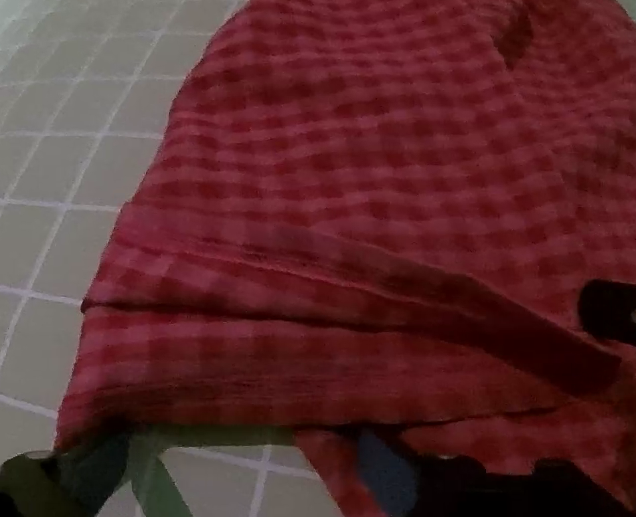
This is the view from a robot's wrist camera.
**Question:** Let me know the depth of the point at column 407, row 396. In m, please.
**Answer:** approximately 0.152 metres

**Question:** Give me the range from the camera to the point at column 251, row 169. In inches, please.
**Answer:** approximately 8.1 inches

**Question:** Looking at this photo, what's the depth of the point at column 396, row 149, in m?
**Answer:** approximately 0.213 metres

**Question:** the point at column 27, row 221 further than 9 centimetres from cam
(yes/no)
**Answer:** yes

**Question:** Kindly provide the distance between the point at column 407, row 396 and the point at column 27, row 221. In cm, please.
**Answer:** approximately 18.1 centimetres

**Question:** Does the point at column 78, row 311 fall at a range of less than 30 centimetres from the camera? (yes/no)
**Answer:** yes

